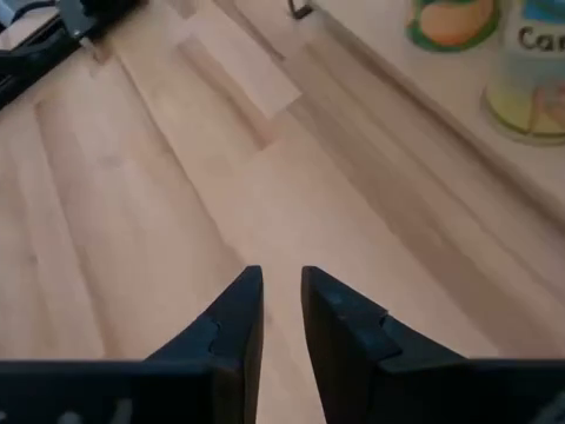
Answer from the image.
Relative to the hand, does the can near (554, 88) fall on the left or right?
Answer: Right
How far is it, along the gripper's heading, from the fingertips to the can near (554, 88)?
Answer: 4.1 inches
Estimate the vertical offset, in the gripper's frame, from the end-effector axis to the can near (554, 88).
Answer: 1.9 inches up
